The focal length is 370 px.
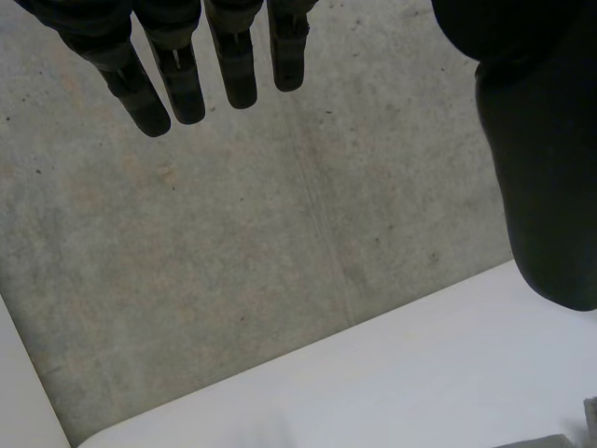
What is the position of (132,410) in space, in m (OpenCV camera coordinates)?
(-0.307, 0.338, 0.671)

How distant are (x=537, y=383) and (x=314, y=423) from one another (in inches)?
11.51

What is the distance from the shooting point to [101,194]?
62.9 cm

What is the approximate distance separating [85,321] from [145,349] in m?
0.114

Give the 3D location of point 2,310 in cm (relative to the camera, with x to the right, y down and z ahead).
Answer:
(-48.2, 13.5, 58.8)

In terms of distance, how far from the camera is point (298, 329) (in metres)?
0.727

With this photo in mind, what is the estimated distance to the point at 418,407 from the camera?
1.570 ft

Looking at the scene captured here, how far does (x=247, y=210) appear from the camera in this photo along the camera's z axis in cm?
68.5

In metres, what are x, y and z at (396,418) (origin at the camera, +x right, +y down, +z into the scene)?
(0.126, 0.248, 0.471)

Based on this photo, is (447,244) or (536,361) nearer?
(536,361)

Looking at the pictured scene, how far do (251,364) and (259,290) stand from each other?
0.147 metres

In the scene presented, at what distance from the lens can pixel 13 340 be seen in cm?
59.2

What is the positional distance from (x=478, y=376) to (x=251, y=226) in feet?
1.434

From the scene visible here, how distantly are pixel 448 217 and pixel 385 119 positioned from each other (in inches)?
9.80

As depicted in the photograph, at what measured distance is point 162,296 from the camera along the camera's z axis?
2.181 ft

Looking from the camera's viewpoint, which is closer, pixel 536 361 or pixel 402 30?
pixel 536 361

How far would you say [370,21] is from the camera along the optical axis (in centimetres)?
70.3

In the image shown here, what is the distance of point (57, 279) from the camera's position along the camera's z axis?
0.625 m

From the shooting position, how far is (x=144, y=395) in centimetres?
67.3

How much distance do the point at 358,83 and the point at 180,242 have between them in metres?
0.453
